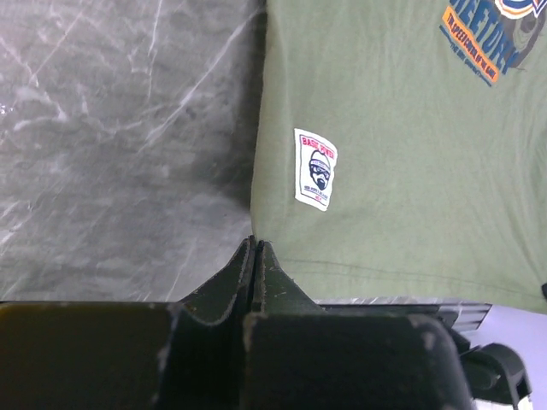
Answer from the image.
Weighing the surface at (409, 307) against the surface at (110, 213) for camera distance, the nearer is the surface at (110, 213).
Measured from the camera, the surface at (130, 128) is 19.6cm away.
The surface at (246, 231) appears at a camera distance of 27.7cm.
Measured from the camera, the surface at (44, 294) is 21.0cm away.
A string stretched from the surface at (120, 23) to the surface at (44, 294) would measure 16.9cm.
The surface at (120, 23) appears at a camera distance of 17.1cm.
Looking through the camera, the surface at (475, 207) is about 39.1cm away.
